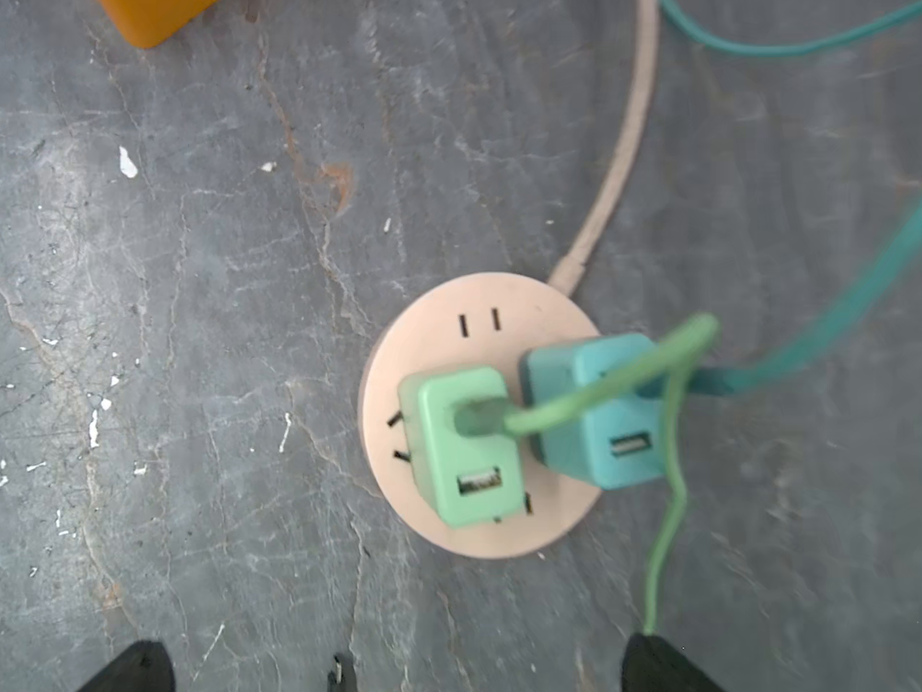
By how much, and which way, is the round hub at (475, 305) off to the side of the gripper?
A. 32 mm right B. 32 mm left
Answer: A. 32 mm right
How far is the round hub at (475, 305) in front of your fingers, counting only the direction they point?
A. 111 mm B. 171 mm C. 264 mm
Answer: A. 111 mm
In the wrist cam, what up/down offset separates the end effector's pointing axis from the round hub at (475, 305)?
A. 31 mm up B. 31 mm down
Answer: A. 31 mm up
